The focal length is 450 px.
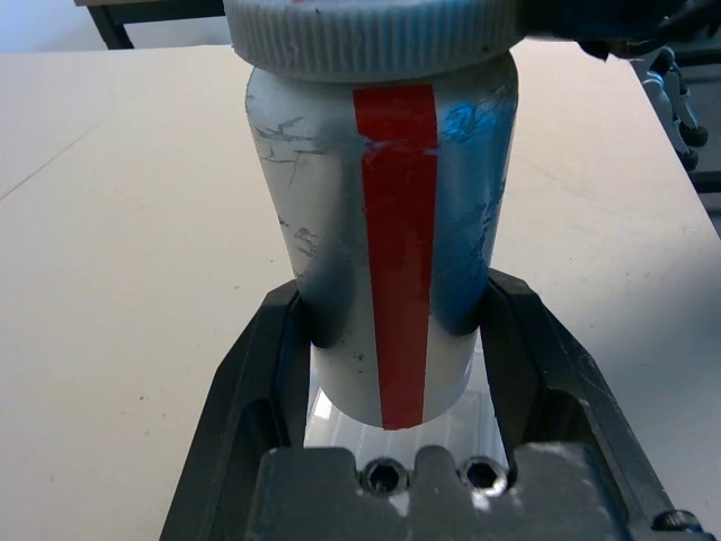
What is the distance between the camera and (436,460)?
7.1 centimetres

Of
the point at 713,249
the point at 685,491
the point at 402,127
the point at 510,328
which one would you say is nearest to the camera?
the point at 402,127

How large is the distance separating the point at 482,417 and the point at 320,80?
178mm

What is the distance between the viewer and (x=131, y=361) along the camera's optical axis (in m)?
0.24

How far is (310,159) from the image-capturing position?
0.08m

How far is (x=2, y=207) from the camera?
346 mm

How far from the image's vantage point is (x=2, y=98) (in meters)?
0.51

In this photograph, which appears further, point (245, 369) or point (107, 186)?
point (107, 186)

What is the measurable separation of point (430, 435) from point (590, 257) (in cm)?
15.2

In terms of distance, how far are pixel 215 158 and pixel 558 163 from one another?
0.28m

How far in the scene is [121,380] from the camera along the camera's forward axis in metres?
0.23

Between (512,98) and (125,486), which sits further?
(125,486)

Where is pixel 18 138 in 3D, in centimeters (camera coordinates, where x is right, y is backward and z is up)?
(-33.6, -43.4, 13.2)

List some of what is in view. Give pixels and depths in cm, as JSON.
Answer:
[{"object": "upright bottle", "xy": [389, 259], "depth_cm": 9.4}]

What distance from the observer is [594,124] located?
380mm

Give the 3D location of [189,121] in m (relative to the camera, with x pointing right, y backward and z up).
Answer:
(-0.170, -0.441, 0.151)

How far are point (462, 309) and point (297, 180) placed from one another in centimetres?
5.4

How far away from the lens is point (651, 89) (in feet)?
4.18
